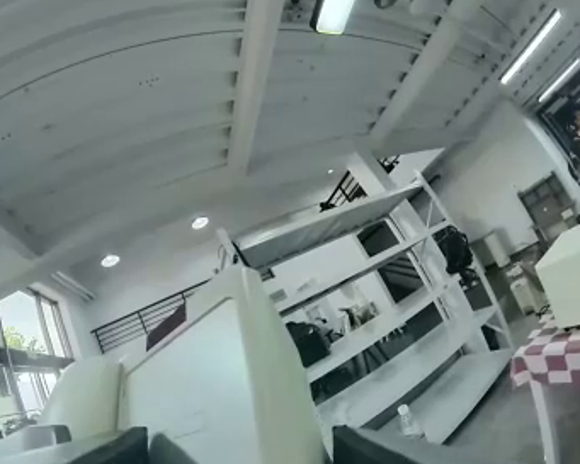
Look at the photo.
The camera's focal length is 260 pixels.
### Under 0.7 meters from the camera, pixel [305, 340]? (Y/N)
N

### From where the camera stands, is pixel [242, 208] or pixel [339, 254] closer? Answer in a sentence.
That would be pixel [339, 254].

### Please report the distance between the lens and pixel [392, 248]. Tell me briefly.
Somewhere near 1.87 meters.

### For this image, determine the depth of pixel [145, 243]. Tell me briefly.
7.05 meters.

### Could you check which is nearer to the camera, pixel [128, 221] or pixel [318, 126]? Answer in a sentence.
Pixel [128, 221] is the nearer one.

